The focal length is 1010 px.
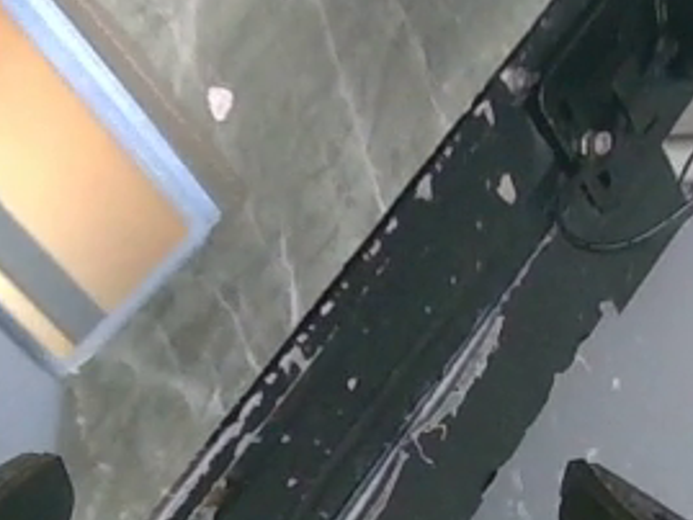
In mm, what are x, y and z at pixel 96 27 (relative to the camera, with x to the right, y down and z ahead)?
(-71, -66, 296)

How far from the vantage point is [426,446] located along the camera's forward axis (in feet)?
1.244

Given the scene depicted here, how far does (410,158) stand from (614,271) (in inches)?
4.79

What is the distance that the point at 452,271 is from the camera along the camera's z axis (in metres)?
0.384

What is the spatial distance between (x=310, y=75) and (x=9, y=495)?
0.746ft

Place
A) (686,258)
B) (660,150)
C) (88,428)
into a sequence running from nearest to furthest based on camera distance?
(88,428) → (660,150) → (686,258)

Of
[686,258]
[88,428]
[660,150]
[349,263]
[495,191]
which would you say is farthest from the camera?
[686,258]

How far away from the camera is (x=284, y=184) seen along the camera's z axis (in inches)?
13.33

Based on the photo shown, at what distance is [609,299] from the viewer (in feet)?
1.433

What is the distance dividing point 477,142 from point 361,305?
0.079 metres

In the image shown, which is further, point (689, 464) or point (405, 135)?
point (689, 464)

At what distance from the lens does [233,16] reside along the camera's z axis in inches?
12.71

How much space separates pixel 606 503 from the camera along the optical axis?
5.14 inches

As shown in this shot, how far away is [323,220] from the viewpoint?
0.349 m

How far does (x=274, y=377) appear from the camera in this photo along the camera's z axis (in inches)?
13.42

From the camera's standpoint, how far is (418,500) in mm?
379

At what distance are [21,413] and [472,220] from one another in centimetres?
18.7

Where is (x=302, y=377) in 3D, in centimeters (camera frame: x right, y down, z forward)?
(-1.5, 4.1, 34.9)

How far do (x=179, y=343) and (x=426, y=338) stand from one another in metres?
0.102

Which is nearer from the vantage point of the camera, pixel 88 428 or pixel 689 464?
pixel 88 428

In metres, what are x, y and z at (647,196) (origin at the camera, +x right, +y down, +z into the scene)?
(0.131, -0.027, 0.442)

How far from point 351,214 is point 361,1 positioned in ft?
0.236

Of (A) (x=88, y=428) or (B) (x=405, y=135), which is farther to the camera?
(B) (x=405, y=135)
